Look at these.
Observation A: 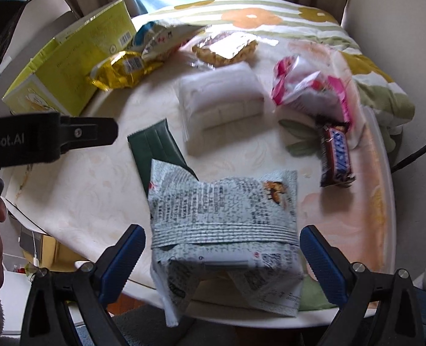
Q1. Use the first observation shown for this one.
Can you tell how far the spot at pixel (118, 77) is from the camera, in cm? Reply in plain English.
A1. 21.2 centimetres or so.

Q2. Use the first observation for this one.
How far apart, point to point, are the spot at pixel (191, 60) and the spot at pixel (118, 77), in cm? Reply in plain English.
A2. Around 11.2 centimetres, point to point.

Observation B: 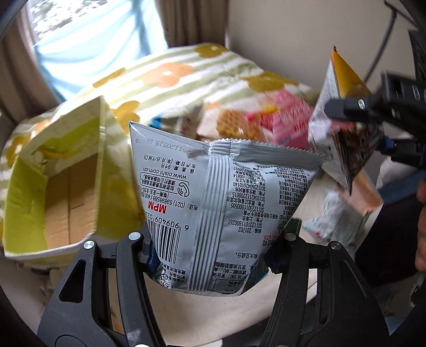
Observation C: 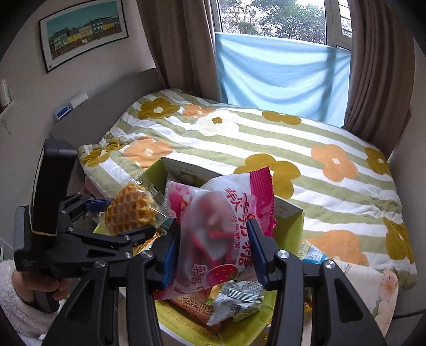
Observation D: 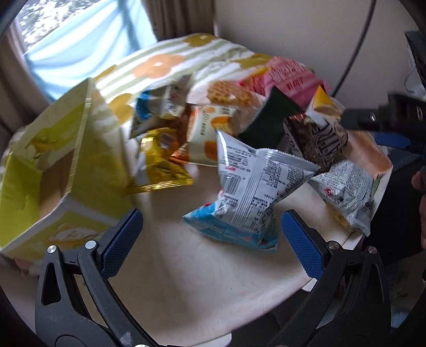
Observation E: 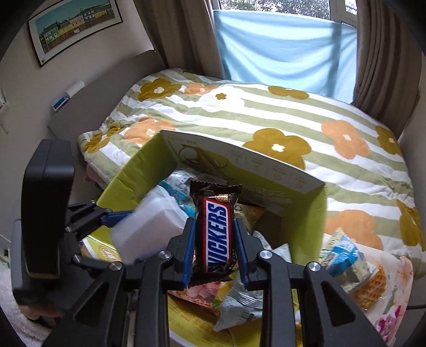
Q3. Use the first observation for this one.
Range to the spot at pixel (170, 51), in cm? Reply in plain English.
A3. I'd say 24.4 centimetres.

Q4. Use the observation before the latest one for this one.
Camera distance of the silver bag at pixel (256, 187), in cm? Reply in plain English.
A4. 14.6 centimetres, roughly.

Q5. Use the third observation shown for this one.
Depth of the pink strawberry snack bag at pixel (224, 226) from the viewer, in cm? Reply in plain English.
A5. It's roughly 9.8 centimetres from the lens.

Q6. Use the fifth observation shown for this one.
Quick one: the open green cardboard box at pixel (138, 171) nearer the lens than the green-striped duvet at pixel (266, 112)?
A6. Yes

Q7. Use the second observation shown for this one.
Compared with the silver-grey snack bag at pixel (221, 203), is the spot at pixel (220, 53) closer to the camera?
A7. No

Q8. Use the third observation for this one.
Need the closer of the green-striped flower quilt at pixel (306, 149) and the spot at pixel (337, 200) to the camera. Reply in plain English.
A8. Should be the spot at pixel (337, 200).

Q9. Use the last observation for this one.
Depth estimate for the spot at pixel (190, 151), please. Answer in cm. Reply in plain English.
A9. The camera is 29.9 centimetres from the spot at pixel (190, 151).

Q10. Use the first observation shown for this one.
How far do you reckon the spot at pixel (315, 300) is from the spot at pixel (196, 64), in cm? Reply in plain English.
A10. That's roughly 31.1 centimetres.

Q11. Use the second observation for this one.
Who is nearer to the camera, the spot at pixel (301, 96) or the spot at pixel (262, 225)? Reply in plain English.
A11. The spot at pixel (262, 225) is the nearer one.

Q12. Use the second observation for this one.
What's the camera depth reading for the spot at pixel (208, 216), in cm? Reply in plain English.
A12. It's roughly 7.0 centimetres from the lens.

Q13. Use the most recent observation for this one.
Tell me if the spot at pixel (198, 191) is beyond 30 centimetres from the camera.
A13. No

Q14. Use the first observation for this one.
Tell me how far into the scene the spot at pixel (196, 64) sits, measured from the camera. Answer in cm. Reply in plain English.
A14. It's roughly 24.0 centimetres from the lens.

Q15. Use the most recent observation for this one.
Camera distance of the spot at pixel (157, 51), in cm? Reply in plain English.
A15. Approximately 102.2 centimetres.

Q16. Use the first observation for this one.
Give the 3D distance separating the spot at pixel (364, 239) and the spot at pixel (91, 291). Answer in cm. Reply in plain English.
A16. Estimated: 19.4 centimetres.

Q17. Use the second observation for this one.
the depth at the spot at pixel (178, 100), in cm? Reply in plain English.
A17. 70.5 centimetres from the camera.

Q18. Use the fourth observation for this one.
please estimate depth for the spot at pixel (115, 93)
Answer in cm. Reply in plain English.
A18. 68.6 centimetres or so.

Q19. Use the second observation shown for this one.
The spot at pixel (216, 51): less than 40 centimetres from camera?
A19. No

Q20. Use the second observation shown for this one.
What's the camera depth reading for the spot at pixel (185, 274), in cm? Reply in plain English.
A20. It's roughly 6.8 centimetres from the lens.

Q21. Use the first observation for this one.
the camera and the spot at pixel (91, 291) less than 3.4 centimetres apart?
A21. No

